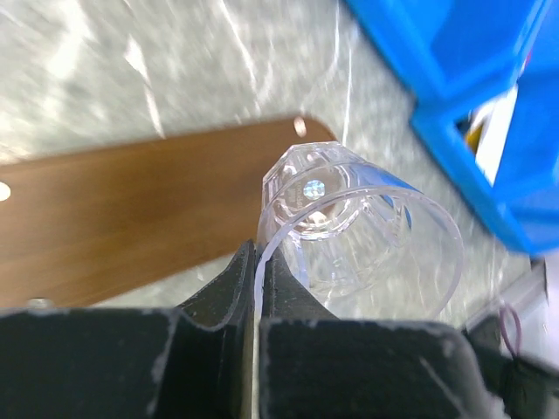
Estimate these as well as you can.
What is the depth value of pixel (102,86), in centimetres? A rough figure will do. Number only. 24
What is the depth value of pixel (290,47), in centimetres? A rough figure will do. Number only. 32
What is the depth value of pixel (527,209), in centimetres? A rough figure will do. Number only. 54
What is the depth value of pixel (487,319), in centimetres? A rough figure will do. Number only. 55
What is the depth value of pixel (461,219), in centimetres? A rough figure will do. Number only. 50
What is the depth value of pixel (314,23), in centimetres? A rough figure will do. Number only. 33
